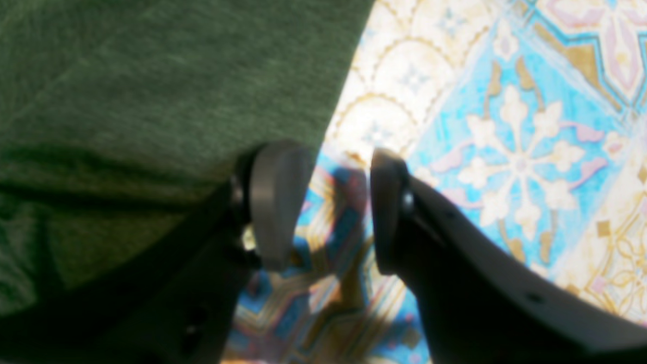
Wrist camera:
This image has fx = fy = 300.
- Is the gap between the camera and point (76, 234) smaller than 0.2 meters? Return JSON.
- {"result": true}
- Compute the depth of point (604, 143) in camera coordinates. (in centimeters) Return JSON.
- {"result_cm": 13.8}
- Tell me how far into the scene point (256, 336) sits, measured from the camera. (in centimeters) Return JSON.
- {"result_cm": 12.2}
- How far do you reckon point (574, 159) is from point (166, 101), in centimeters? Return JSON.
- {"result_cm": 17.7}
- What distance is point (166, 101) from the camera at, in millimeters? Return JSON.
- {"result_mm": 113}
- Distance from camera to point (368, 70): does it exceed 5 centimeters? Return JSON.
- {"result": true}
